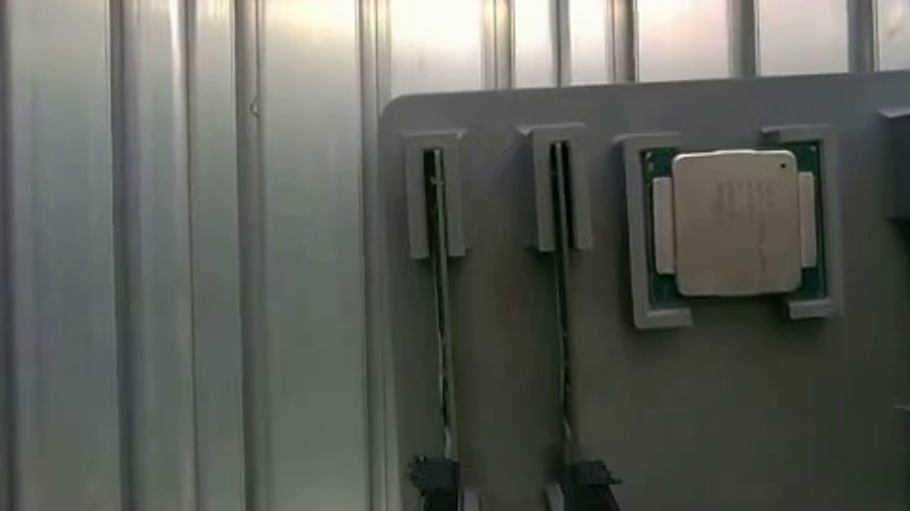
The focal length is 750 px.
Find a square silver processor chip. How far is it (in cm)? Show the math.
Location: (737, 212)
Opposite edges: (734, 150), (741, 295)
Apparent size = √((741 - 734)² + (295 - 150)²) = 145 px
Actual size ≈ 4.3 cm
Depth = focal length · actual size / apparent size = 750 · 4.3 / 145 = 22.2 cm
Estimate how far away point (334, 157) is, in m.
0.241
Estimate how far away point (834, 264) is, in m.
0.225
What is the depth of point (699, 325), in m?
0.235
